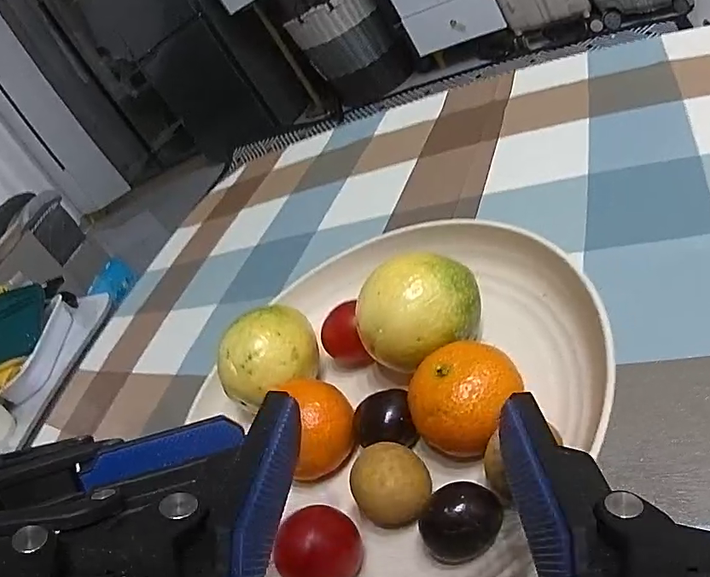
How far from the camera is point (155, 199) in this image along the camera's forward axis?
9.077ft

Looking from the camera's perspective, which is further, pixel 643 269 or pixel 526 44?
pixel 526 44

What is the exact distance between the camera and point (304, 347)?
0.773ft

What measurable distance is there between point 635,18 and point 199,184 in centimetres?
202.1

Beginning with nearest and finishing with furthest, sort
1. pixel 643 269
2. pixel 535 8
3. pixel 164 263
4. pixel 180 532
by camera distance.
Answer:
pixel 180 532, pixel 643 269, pixel 164 263, pixel 535 8

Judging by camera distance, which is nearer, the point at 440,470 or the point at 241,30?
the point at 440,470

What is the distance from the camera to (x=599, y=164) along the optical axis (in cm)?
26.7

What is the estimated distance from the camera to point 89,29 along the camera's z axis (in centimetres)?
221.4

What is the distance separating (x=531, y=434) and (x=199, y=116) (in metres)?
2.488

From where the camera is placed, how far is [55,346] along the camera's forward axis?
78.5 cm

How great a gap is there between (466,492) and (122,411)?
288mm

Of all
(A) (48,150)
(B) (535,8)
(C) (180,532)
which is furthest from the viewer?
(A) (48,150)

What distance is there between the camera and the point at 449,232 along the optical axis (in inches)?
9.89

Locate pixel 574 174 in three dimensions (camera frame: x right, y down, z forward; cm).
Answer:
(12.3, -6.5, 27.3)

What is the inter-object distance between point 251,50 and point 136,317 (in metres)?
1.928

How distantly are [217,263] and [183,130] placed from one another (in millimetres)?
2408

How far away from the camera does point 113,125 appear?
8.917 feet

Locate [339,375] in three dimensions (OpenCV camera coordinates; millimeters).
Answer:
(-8, 42, 252)

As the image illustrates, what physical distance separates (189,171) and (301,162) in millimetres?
2447

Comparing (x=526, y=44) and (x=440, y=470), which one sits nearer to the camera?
(x=440, y=470)

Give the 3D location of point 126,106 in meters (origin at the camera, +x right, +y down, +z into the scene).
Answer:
(-1.277, -0.988, 2.577)

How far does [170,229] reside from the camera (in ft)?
7.302

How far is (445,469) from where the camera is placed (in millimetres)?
185
